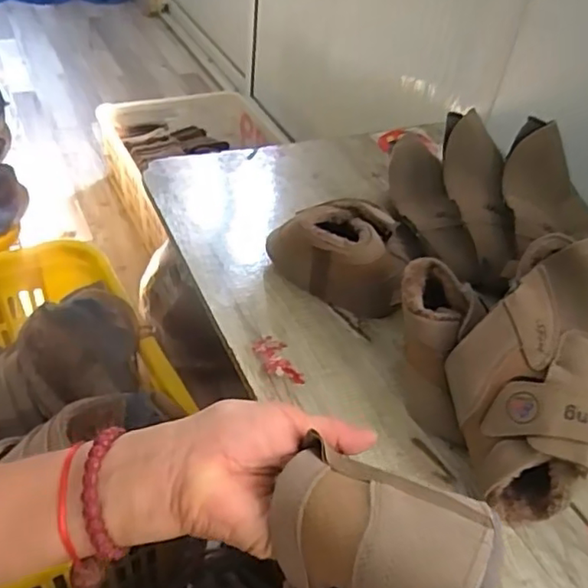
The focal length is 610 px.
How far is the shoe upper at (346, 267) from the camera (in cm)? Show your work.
Opposite edges: (268, 257), (409, 257)
Actual size ≈ 15.7 cm
Size in the image = 409 − 268 = 141 px
Depth = focal length × actual size ÷ size in the image = 610 × 15.7 ÷ 141 = 67.9 cm
